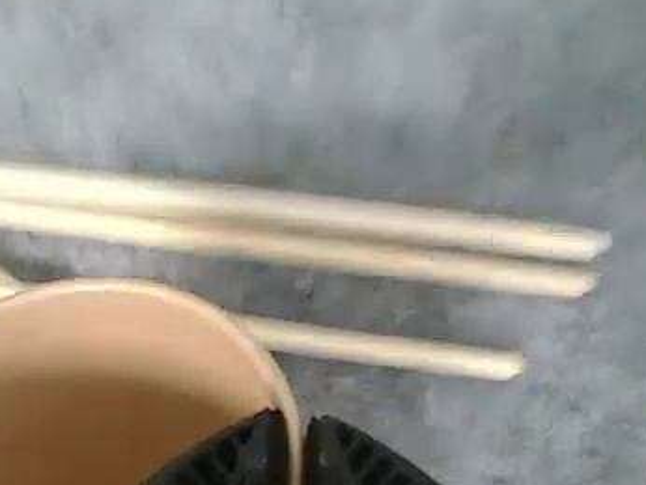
In this image, the depth of the loose chopsticks located at (x=215, y=202) is roughly 20.0 cm.
Looking through the camera, the surface at (x=419, y=183) is about 20.0 cm away.
The distance between the lens and the surface at (x=622, y=81) is 19.2 cm.
The z-distance from the camera to the surface at (x=587, y=189) is 20.0 cm.
From the lens, the surface at (x=603, y=73) is about 19.2 cm away.
The distance between the lens and the surface at (x=331, y=482) is 11.9 cm.
The estimated depth of the surface at (x=473, y=51) from the camera is 19.1 cm.
